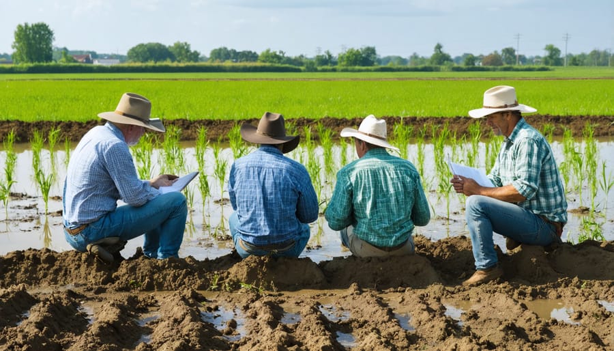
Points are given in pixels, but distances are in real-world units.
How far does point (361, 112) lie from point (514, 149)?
44.3 ft

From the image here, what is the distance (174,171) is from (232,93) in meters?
19.0

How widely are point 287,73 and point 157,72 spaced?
1431 cm

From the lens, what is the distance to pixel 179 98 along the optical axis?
24.7m

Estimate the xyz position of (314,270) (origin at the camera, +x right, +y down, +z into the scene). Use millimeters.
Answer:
(59, 707, 5422)

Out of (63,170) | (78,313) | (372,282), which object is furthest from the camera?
(63,170)

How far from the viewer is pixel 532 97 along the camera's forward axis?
82.1 feet

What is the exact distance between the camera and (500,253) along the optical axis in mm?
5824

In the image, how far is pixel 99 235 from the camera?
5.54 m

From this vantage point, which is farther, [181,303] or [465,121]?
[465,121]

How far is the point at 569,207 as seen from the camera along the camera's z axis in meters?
8.25

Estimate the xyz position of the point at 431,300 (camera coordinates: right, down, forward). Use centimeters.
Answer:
(84, 84, 489)

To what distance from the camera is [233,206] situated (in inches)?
223

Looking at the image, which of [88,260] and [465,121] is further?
[465,121]

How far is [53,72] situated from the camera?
7800cm

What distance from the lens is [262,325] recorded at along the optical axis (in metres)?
4.26

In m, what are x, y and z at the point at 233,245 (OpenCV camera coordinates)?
(-0.70, 0.67, 6.89)

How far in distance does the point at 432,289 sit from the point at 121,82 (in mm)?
39681

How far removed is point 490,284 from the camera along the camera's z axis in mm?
5293

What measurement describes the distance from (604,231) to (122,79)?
48921 millimetres

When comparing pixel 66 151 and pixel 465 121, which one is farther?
pixel 465 121

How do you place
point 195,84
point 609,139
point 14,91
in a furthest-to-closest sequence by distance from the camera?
point 195,84
point 14,91
point 609,139

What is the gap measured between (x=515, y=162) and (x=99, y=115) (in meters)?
3.19
